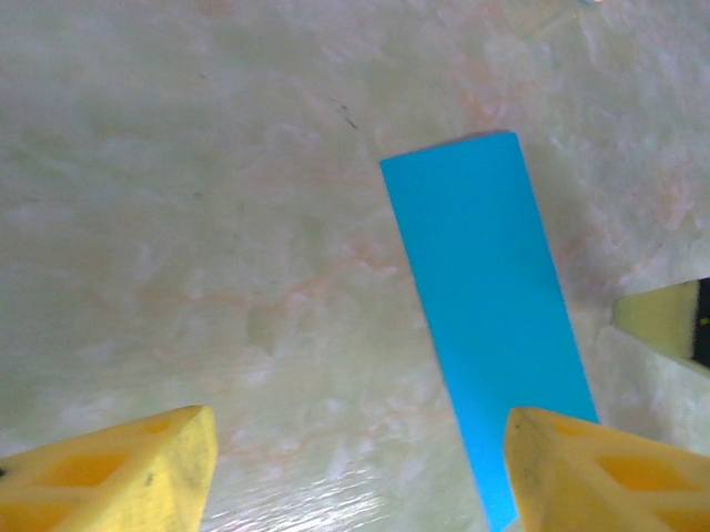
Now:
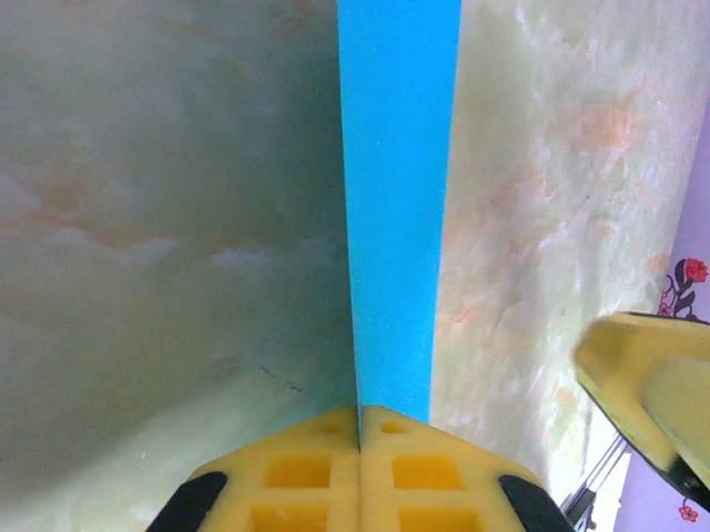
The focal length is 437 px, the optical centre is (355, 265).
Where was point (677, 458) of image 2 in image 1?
out of view
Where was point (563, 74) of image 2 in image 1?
[600, 166]
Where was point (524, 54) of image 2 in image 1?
[564, 161]
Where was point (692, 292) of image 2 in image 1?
out of view
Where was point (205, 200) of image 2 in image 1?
[407, 251]
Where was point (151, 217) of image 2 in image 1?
[388, 258]
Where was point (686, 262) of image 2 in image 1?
out of view
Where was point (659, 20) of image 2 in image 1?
[686, 113]
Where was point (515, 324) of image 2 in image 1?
[615, 341]
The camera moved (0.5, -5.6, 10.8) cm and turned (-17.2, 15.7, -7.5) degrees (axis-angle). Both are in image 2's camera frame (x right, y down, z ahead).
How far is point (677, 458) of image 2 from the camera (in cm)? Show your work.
In image 1: out of view, so can't triangulate
Depth by eye ≈ 15.6 cm
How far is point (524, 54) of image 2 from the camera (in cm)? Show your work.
In image 1: (564, 161)
Lens distortion: small
Corrected for the turn = (564, 161) rotated by (17.2, -15.7, 7.5) degrees = (465, 47)
Parallax in x = 465 - 524 = -59 px
Pixels from centre = 465 - 355 = 110 px
Depth = (focal length · move right - pixels from centre · move ahead) / parallax = (437 · 0.5 - 110 · 10.8) / (-59) = (218.5 - 1188) / (-59) = -969.5 / (-59) = 16.4 cm
